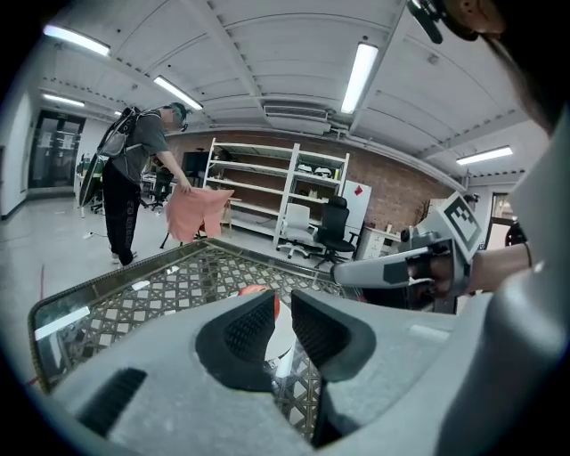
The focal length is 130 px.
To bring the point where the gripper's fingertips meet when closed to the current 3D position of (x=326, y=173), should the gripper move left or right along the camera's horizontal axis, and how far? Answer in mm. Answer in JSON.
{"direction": "right", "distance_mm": 802}

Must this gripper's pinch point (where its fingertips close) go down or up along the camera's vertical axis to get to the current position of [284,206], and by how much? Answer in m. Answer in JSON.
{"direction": "up", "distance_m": 0.425}

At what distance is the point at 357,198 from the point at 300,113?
80.63 inches

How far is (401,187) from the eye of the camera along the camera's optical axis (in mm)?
2771

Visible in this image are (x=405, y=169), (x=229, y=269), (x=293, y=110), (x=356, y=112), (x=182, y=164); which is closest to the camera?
(x=229, y=269)

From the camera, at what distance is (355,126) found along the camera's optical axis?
2.303 metres

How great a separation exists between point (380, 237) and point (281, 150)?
276.8cm

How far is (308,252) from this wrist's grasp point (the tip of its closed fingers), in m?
2.414

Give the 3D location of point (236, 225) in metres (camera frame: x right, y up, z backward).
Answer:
(-1.230, -0.018, -3.238)

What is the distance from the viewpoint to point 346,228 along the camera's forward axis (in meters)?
2.525

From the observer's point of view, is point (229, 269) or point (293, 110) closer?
point (229, 269)

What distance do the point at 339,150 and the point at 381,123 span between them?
44.84 inches

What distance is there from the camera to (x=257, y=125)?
3031 mm

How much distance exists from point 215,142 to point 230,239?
3.107 m

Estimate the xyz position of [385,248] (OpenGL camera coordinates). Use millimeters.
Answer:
(2488, -601, -2903)

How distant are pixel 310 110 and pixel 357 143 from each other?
51.39 inches

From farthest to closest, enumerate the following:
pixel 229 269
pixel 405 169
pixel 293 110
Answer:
1. pixel 405 169
2. pixel 293 110
3. pixel 229 269

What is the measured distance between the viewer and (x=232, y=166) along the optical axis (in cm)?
293.0

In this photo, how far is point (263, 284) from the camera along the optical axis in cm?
36.5

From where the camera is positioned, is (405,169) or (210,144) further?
(210,144)

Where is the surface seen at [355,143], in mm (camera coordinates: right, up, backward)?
(1607, 1870, -2617)

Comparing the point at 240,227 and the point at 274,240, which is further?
the point at 240,227

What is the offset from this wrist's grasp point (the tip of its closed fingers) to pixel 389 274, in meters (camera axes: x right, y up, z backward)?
(0.100, 0.001, -0.005)

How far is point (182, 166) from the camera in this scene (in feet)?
10.617

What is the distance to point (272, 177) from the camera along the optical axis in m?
3.232

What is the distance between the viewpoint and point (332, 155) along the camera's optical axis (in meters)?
2.963

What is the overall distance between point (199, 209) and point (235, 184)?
1.813 metres
